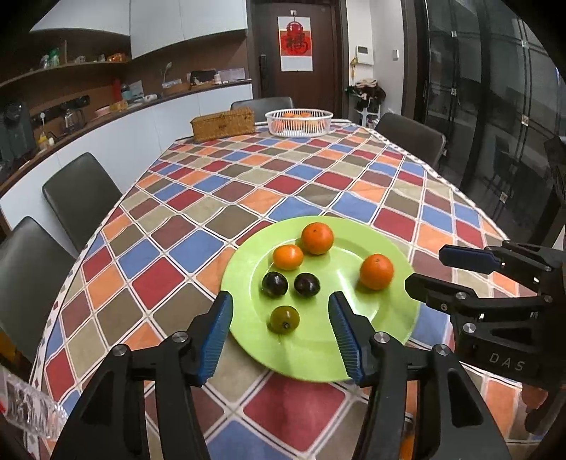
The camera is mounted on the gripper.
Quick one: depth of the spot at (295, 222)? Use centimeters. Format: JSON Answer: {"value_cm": 30.5}
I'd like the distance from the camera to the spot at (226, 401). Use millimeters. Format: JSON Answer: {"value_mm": 151}
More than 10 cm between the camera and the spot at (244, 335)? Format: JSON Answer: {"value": true}
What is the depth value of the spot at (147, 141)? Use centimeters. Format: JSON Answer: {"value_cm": 136.5}
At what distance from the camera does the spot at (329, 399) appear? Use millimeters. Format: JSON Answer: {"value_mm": 149}
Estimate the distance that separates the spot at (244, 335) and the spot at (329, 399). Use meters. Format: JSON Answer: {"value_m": 0.098}
